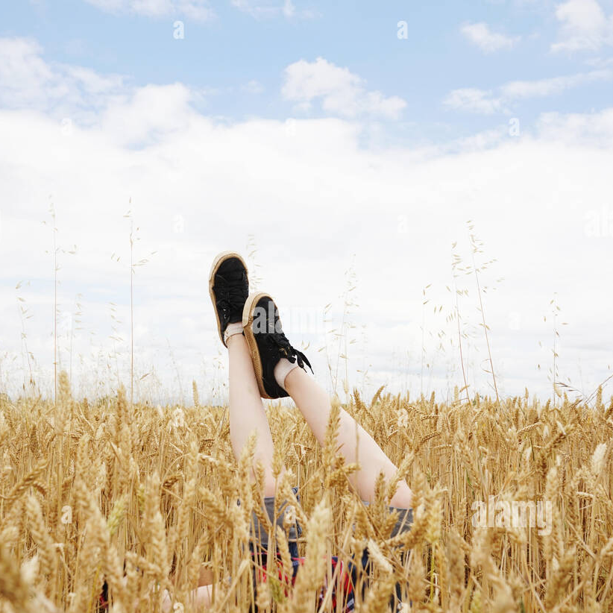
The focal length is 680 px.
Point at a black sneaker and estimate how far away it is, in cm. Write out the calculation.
Pixel: (268, 344)
Edge pixels: (258, 293), (280, 397)
Apparent span = sqrt((280 - 258)^2 + (397 - 293)^2) = 106 px
Actual span: about 25.2 cm
Distance = focal length * actual span / apparent span = 680 * 25.2 / 106 = 161.7 cm
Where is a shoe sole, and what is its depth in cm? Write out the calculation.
Pixel: (252, 338)
Edge pixels: (251, 296), (262, 397)
Apparent span = sqrt((262 - 251)^2 + (397 - 296)^2) = 102 px
Actual span: about 24.3 cm
Distance = focal length * actual span / apparent span = 680 * 24.3 / 102 = 162.0 cm
